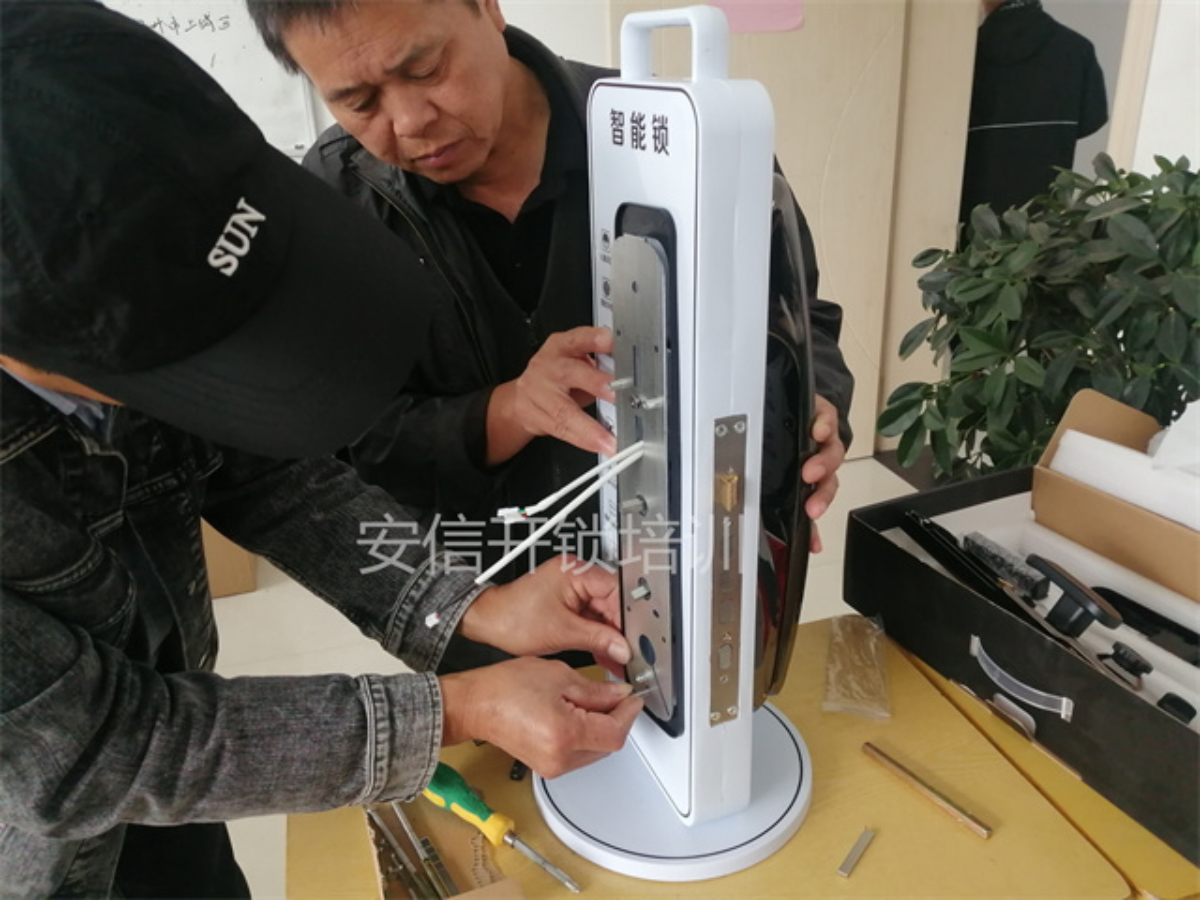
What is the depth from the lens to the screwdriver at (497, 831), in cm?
70.5
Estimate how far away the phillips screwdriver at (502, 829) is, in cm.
70.5
